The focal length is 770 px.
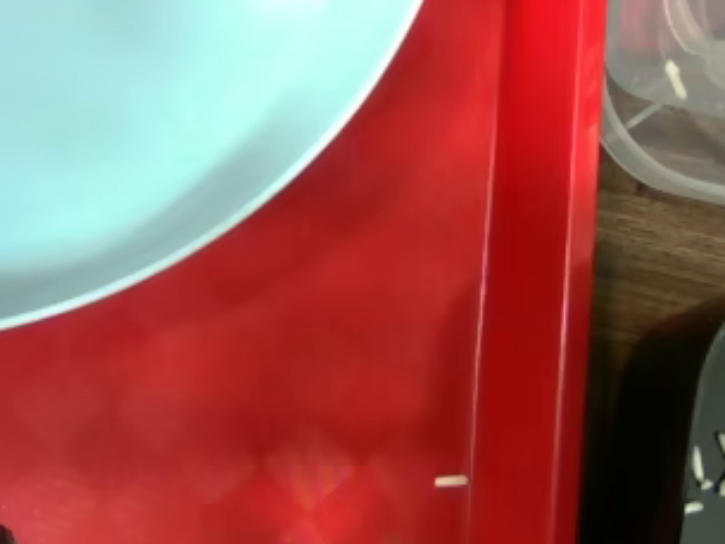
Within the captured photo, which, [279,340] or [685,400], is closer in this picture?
[685,400]

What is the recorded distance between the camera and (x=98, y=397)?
5.38 inches

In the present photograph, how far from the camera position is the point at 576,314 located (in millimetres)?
130

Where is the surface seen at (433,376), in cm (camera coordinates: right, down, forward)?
(1.3, 2.0, 14.3)

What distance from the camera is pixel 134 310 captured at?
13.9 centimetres

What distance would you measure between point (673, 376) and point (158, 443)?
88mm

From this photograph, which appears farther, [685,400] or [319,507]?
[319,507]

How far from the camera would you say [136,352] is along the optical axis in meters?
0.138

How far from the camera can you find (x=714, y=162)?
152 millimetres

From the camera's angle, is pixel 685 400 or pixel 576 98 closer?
pixel 685 400

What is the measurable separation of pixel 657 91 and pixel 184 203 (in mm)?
93

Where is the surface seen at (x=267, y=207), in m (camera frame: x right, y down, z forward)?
(-0.017, -0.012, 0.143)

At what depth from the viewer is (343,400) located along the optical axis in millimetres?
141

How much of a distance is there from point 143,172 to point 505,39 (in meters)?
0.073

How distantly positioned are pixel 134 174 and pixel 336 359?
0.049m

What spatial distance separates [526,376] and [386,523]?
0.122ft

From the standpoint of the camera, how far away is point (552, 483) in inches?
4.99

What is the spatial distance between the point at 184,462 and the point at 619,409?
0.265 feet

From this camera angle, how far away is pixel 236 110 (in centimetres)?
14.1

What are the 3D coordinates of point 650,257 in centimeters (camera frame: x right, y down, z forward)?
(5.7, -0.3, 15.1)

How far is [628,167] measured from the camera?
0.148 meters
